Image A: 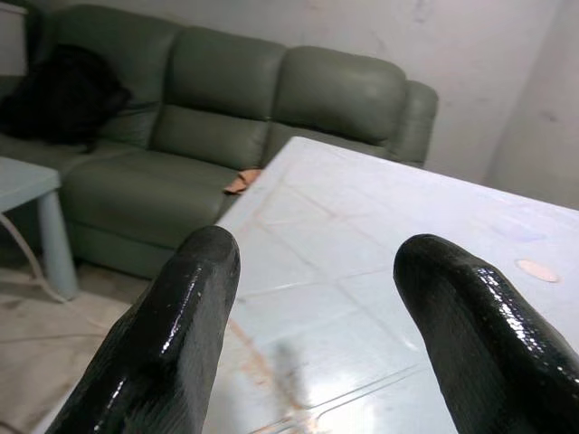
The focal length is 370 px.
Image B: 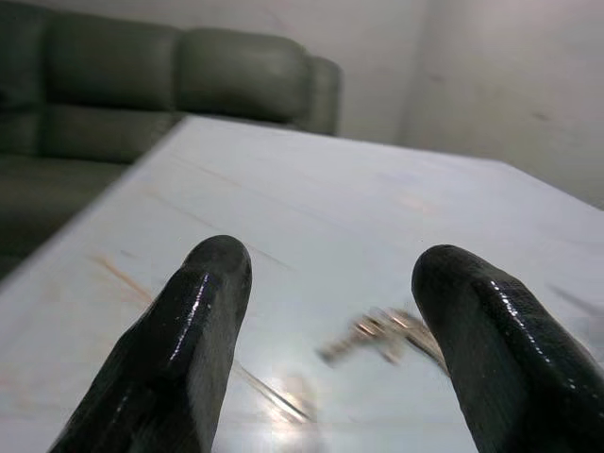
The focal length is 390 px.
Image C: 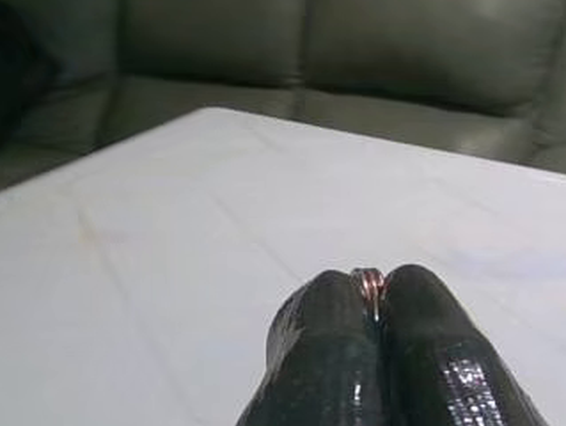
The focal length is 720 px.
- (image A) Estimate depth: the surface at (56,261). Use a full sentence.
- The camera sees the surface at (56,261) at a depth of 115.2 centimetres.
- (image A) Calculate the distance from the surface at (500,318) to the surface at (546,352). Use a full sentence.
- The segment joining the surface at (500,318) and the surface at (546,352) has a length of 0.8 centimetres.
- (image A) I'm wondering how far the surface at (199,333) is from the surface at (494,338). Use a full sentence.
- The distance from the surface at (494,338) to the surface at (199,333) is 5.1 centimetres.
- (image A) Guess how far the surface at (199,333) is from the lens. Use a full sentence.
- The camera sees the surface at (199,333) at a depth of 6.7 centimetres.
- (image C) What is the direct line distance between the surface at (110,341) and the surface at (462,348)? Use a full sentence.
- Measured point to point, the surface at (110,341) and the surface at (462,348) are 34.9 centimetres apart.
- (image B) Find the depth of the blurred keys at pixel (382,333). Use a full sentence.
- The image puts the blurred keys at pixel (382,333) at a depth of 26.8 centimetres.
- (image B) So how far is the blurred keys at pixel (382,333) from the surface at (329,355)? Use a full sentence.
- The surface at (329,355) lies at a distance from the blurred keys at pixel (382,333) of about 4.7 centimetres.
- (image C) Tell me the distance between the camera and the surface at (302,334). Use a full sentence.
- The distance between the lens and the surface at (302,334) is 7.7 centimetres.
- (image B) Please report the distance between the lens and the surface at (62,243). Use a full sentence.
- The distance from the camera to the surface at (62,243) is 31.6 centimetres.
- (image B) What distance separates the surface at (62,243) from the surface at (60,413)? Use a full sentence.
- The distance separating the surface at (62,243) and the surface at (60,413) is roughly 17.5 centimetres.
